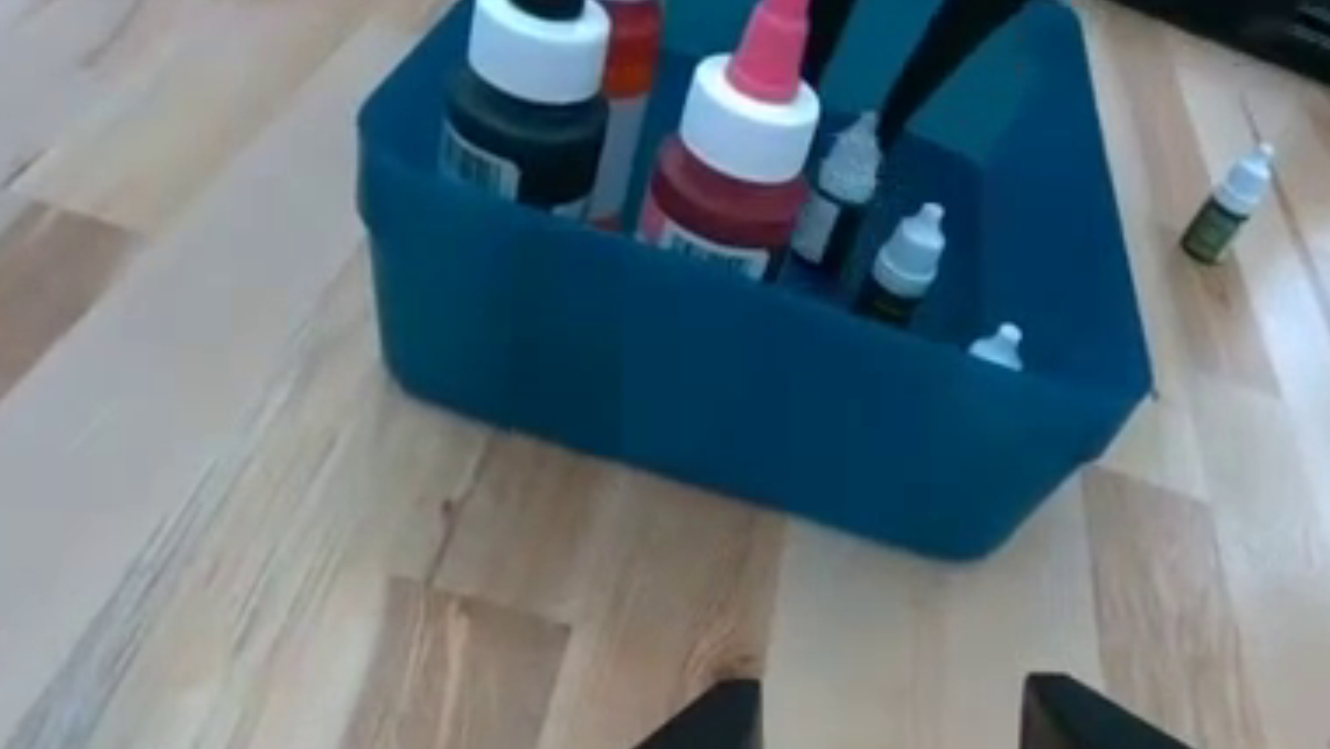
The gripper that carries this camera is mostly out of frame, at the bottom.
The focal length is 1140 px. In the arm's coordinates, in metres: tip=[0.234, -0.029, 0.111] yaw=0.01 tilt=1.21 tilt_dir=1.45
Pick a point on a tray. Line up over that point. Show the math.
Tray: pixel (719, 386)
Going straight down, the gripper lands: below the picture
Gap right in the picture ≈ -0.006 m
Gap up in the picture ≈ 0.153 m
Picture right, in the arm's axes = (cos(yaw), sin(yaw)) = (cos(0.01), sin(0.01)) = (1.000, 0.010)
Picture up, in the arm's axes = (-sin(yaw), cos(yaw)) = (-0.010, 1.000)
Move = gap right · picture right + gap up · picture up = -0.006 · (1.000, 0.010) + 0.153 · (-0.010, 1.000) = (-0.008, 0.153) m
Goal = tip + move = (0.234, -0.029) + (-0.008, 0.153) = (0.226, 0.124) m
Length of the move = √((-0.008)² + 0.153²) = 0.153 m
Lined up already (within 0.02 m)? 0.153 ≥ 0.02, so no
